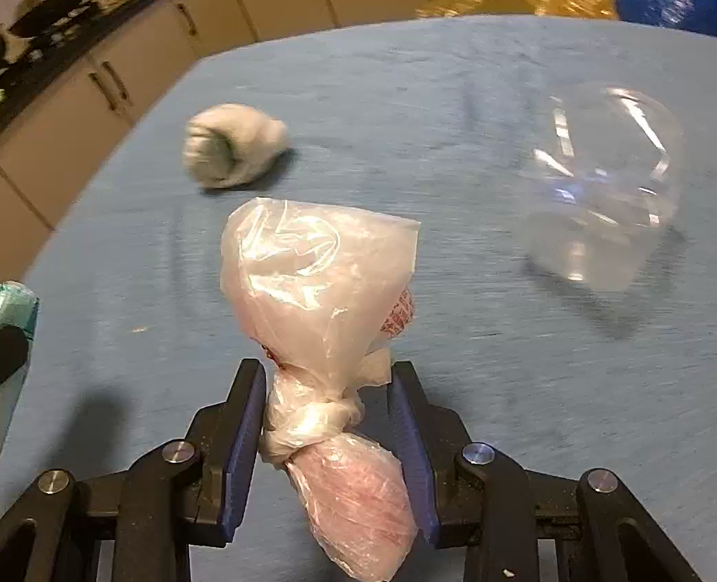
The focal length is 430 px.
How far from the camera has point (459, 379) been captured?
16.3cm

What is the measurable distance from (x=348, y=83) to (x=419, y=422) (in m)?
0.302

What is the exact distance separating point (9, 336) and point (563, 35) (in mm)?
445

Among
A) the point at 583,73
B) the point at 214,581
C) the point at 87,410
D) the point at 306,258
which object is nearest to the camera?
the point at 306,258

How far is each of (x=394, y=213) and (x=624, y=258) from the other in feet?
0.405

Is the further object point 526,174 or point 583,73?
point 583,73

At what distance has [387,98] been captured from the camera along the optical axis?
292 mm

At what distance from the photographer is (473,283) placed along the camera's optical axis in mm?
187

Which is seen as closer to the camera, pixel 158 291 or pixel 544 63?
pixel 158 291

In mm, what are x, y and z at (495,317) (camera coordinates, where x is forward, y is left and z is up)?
(175, -59, -12)

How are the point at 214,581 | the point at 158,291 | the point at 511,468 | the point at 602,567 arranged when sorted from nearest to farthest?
the point at 602,567 < the point at 511,468 < the point at 214,581 < the point at 158,291

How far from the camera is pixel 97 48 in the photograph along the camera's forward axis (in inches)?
32.36

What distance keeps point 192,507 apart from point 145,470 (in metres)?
0.012

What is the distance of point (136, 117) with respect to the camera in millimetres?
1008

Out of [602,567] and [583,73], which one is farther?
[583,73]

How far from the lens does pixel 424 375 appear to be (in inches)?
6.63

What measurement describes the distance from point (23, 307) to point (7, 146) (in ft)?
2.895

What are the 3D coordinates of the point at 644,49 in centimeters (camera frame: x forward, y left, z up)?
(26.6, -26.3, 20.6)

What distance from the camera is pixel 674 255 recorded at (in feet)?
0.542

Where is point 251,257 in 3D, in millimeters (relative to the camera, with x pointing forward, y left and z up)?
(108, 28, 9)

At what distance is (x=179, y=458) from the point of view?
0.240 feet

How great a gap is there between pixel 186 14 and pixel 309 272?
1442 millimetres

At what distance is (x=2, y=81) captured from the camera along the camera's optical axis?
0.727 metres
